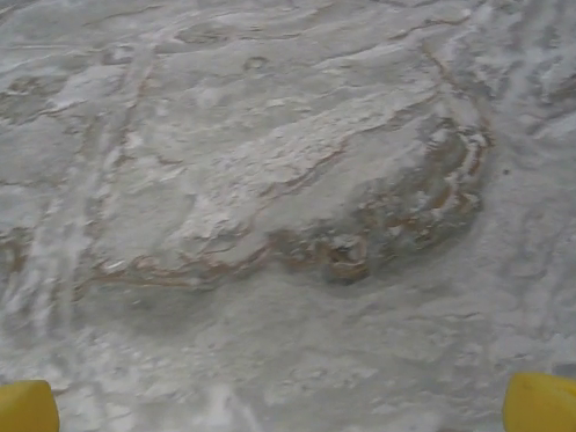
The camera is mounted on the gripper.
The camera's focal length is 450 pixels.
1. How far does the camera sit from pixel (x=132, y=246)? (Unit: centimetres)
about 23.7 cm
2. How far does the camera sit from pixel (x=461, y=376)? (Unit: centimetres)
about 17.6 cm
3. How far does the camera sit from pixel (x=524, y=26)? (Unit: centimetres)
about 24.7 cm
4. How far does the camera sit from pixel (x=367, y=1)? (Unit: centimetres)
about 28.2 cm
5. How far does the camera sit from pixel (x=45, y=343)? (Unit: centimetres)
about 22.1 cm
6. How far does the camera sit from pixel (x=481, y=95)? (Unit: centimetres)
about 23.3 cm
